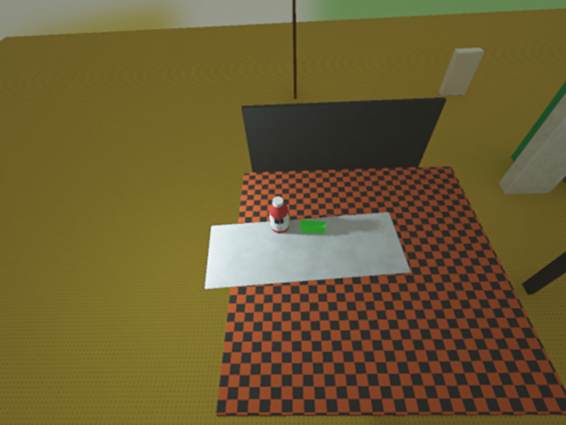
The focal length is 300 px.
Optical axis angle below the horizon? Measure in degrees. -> ~52°
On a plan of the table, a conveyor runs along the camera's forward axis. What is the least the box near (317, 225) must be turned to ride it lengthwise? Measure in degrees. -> ~79°
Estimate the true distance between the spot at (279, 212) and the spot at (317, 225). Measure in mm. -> ~132mm
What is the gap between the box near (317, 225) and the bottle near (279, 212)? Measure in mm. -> ~39mm
